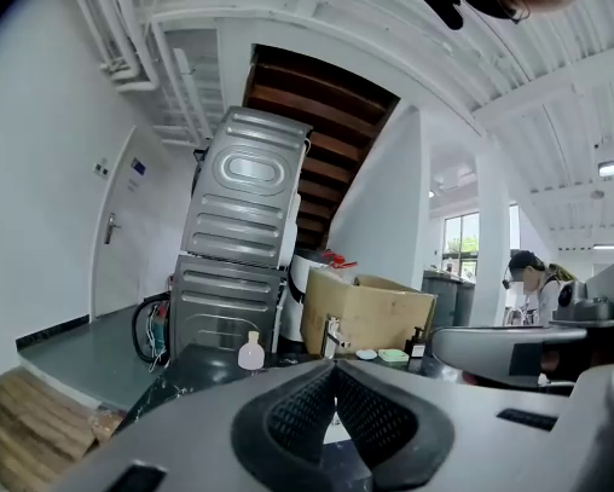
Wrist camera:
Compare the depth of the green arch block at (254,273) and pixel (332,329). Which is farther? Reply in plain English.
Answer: I'd need a view that shows the green arch block, and this one doesn't.
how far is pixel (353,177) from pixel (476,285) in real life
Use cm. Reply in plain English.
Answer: About 165.2cm apart.
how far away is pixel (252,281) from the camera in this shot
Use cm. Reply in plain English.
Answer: That's 84.8cm.
